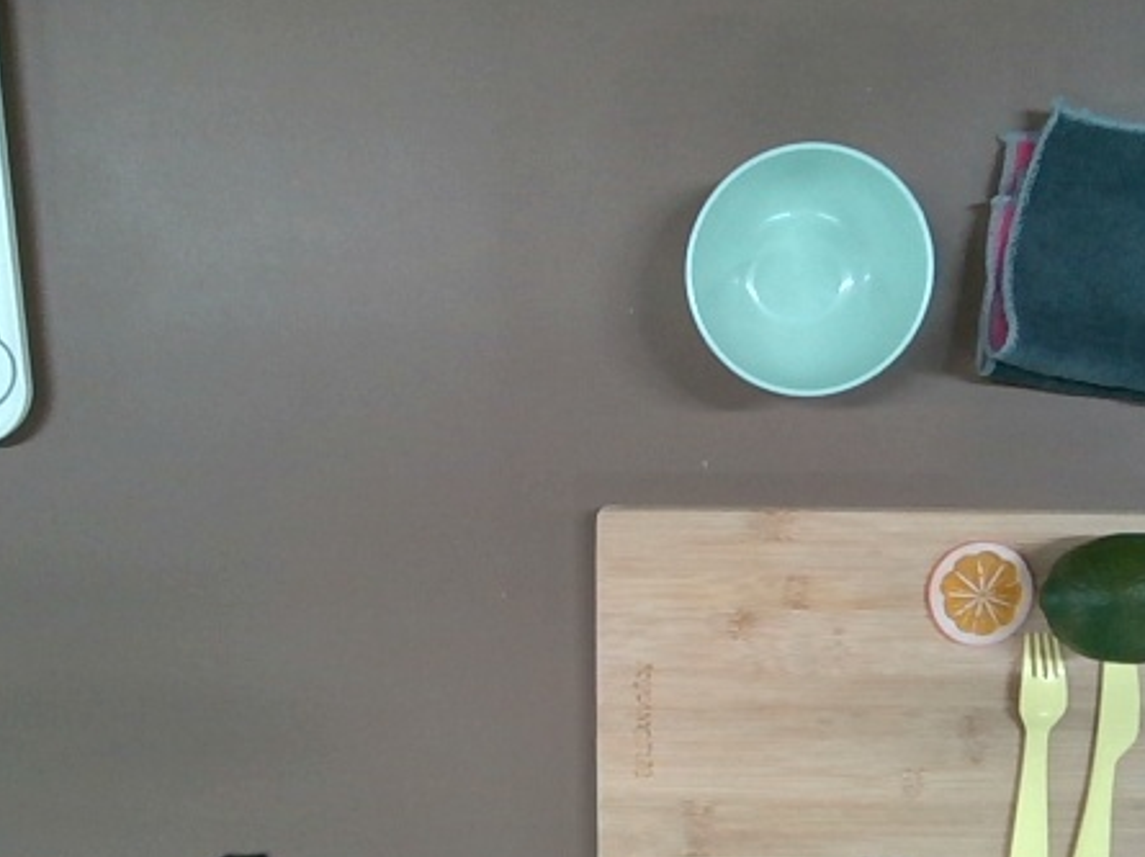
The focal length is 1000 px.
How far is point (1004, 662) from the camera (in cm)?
55.3
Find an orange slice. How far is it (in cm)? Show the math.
Position in the image: (981, 590)
Edge pixels: (981, 541), (981, 644)
Apparent size = 644 - 541 = 103 px
Actual size: about 5.7 cm
Distance = focal length * actual size / apparent size = 1000 * 5.7 / 103 = 55.3 cm
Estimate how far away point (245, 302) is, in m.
0.547
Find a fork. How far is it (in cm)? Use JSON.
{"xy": [1043, 688], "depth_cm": 54.7}
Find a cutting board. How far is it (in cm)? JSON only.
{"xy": [793, 732], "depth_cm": 56.7}
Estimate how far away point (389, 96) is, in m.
0.527
